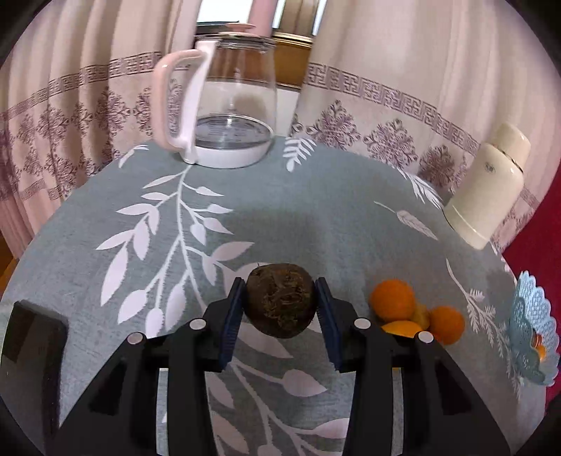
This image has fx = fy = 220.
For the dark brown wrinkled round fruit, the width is 35 millimetres.
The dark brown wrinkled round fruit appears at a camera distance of 100 millimetres.
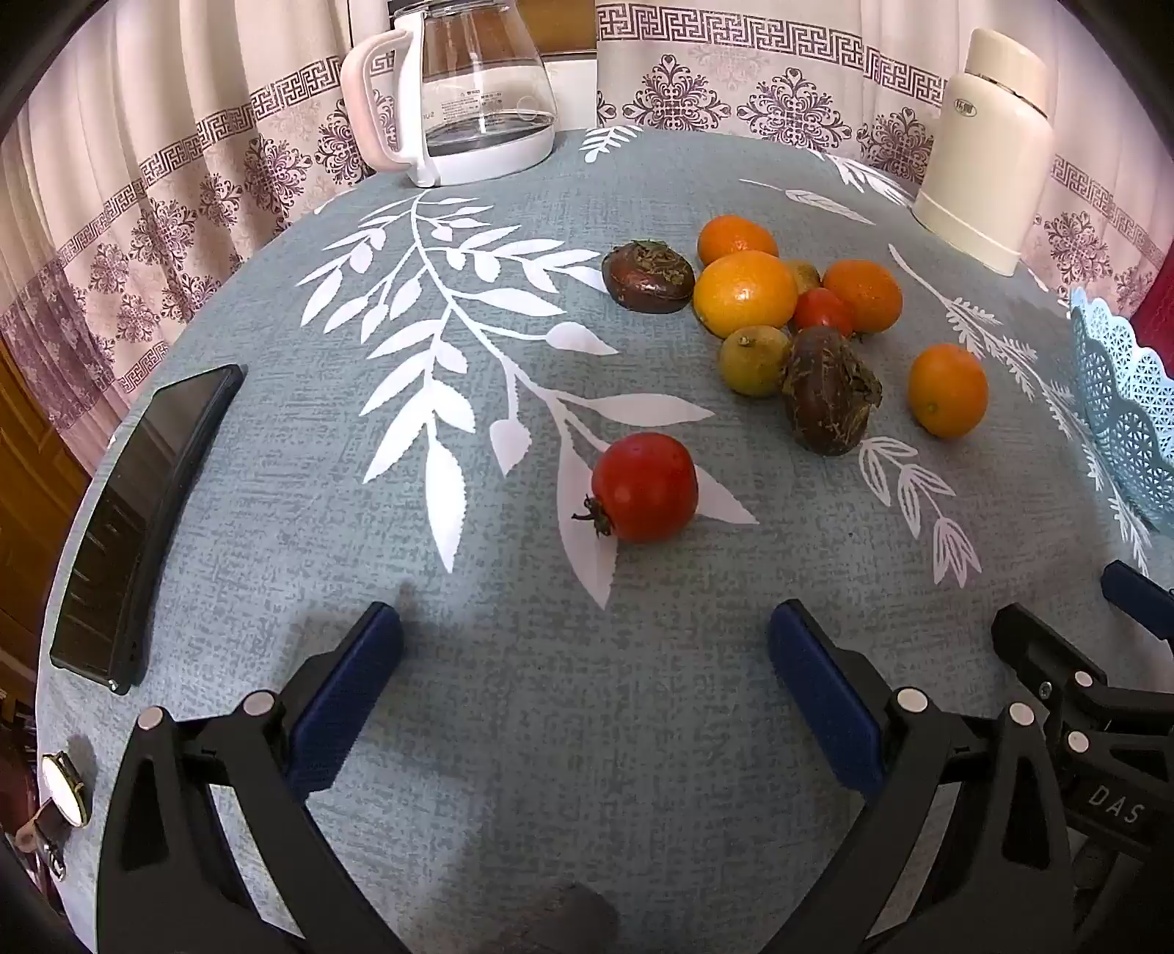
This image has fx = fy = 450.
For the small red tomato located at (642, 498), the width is 28 millimetres.
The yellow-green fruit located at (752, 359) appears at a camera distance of 142 millimetres.
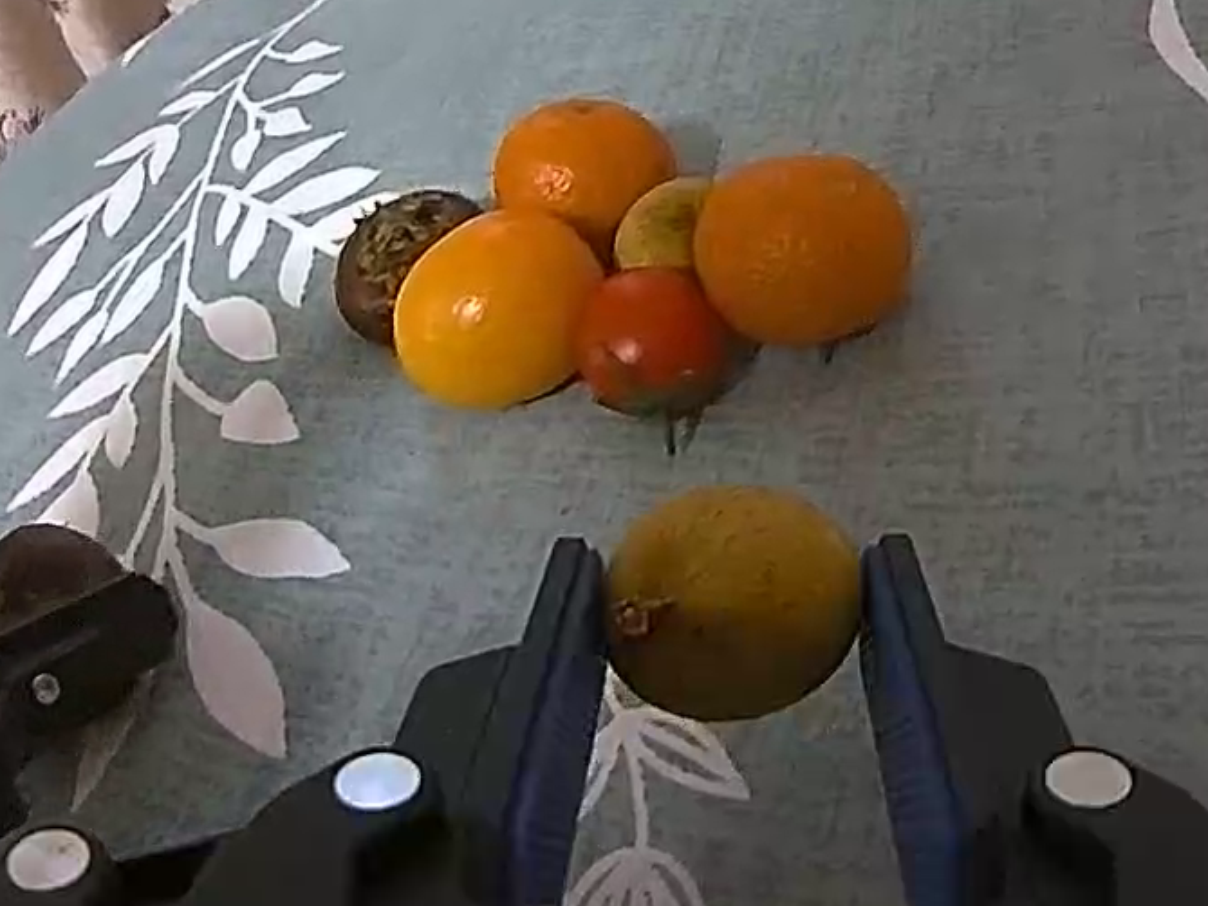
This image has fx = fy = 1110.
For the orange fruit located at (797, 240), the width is 39 millimetres.
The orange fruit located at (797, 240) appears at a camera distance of 194 millimetres.
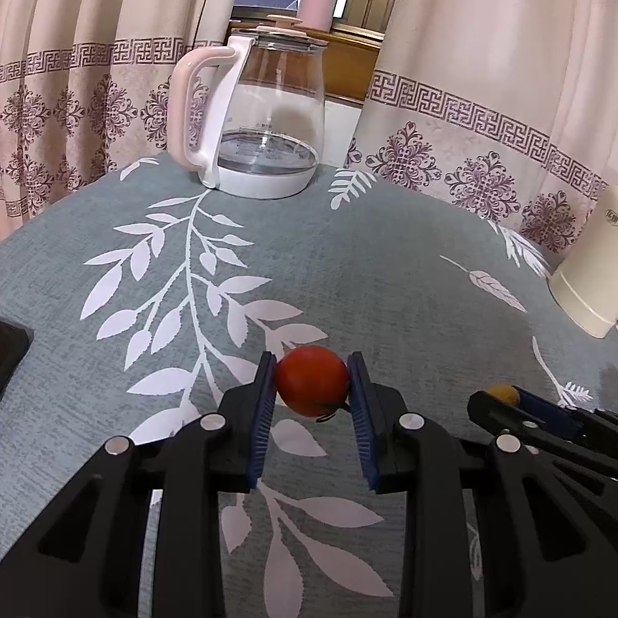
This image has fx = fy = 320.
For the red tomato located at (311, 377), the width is 26 millimetres.
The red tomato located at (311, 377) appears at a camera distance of 106 millimetres.
